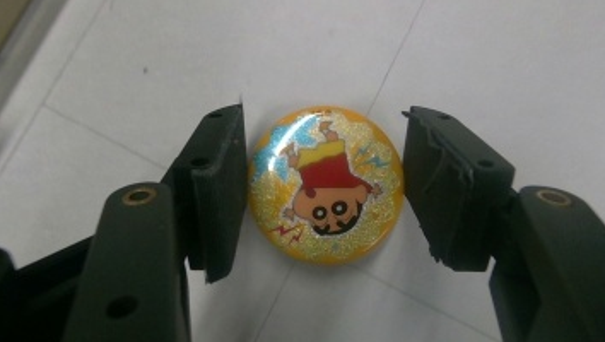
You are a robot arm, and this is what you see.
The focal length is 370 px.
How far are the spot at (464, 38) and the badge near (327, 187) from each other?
7.1cm
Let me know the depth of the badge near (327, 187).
9.4cm
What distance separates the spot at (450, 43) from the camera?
12.0cm
